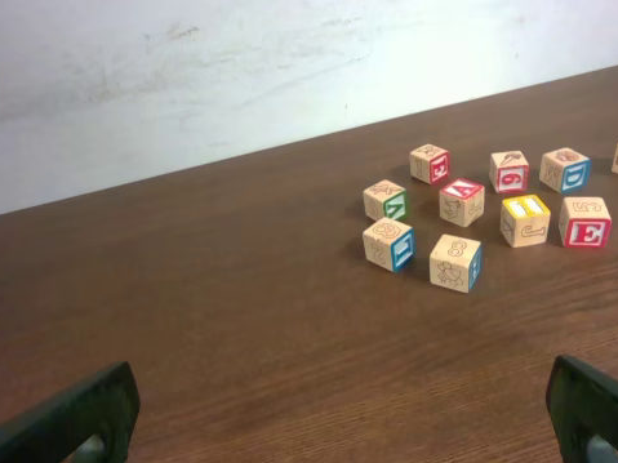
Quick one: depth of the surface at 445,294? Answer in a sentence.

The distance between the lens and the surface at 445,294 is 31.5 centimetres.

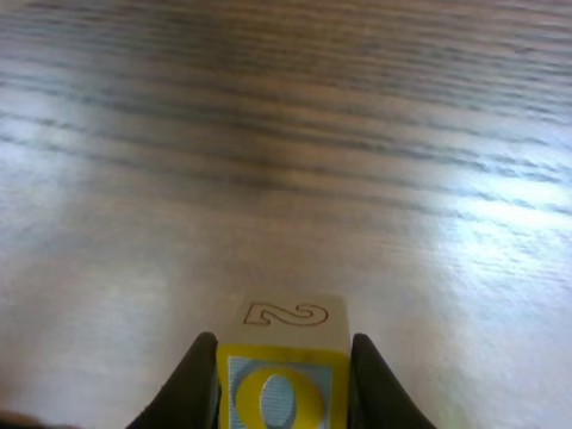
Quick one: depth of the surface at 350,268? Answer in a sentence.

The distance between the lens and the surface at 350,268 is 14.9 centimetres.

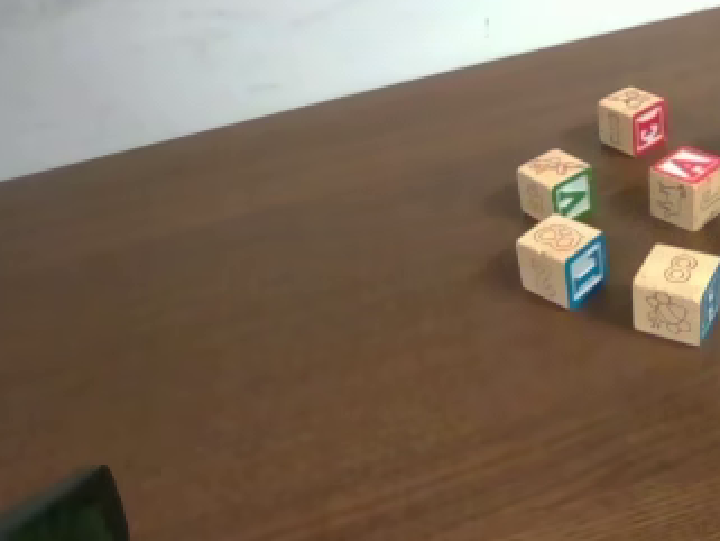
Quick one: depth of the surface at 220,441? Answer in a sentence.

The distance between the lens and the surface at 220,441 is 33.7 centimetres.

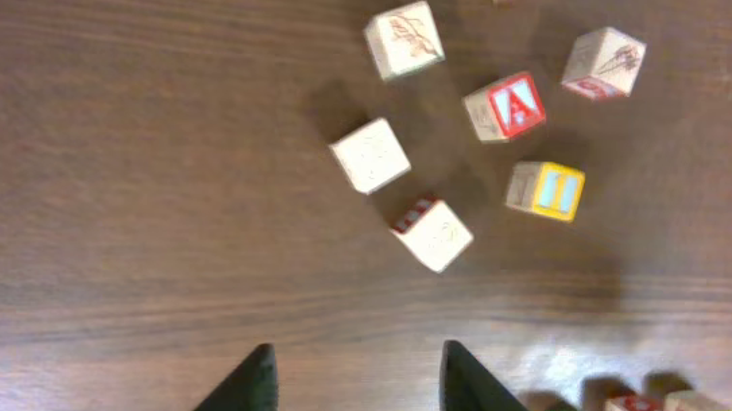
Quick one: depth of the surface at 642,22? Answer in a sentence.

The distance between the lens and the surface at 642,22 is 29.7 centimetres.

